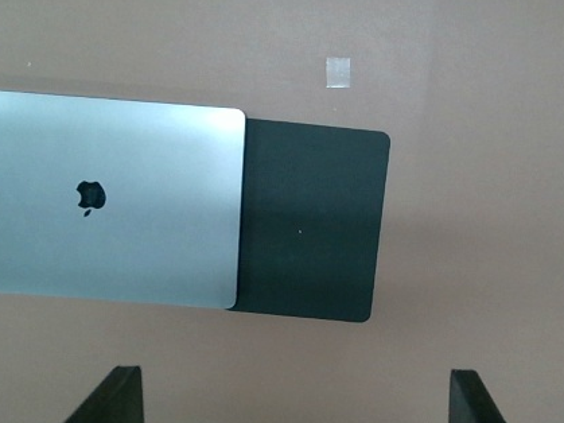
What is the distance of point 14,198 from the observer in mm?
557

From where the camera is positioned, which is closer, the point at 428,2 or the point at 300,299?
the point at 428,2

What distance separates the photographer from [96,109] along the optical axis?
0.535 m

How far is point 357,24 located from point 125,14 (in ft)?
0.765

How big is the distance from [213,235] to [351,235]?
0.473 ft

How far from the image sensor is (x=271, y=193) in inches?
21.57

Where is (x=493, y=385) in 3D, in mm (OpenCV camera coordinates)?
(236, 195, 572)

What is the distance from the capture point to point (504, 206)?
0.534m

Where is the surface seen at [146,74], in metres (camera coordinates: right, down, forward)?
(-0.138, -0.140, 0.539)

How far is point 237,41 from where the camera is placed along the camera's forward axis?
52.5 centimetres

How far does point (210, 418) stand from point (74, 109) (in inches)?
14.30

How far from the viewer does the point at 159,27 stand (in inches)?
20.81

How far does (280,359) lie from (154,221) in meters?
0.203

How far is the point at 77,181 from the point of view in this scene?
1.801ft

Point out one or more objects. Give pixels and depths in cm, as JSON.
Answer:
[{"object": "laptop", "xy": [94, 198], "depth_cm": 55.1}]

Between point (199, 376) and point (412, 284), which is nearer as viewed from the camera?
point (412, 284)

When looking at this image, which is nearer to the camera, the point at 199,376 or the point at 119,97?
the point at 119,97

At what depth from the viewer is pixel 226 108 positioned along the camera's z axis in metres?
0.538
